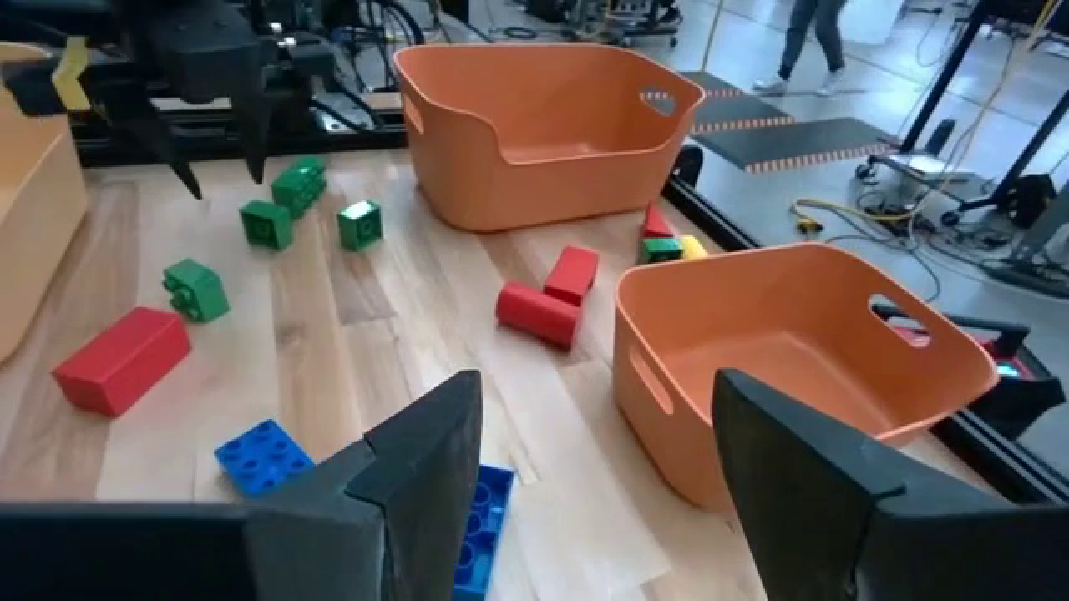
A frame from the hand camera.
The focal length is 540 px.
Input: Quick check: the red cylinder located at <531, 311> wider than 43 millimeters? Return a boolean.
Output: false
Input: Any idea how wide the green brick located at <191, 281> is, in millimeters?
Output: 37 millimeters
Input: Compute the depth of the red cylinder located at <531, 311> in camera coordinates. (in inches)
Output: 15.4 inches
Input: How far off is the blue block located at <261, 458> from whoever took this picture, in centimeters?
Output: 27.7 centimeters
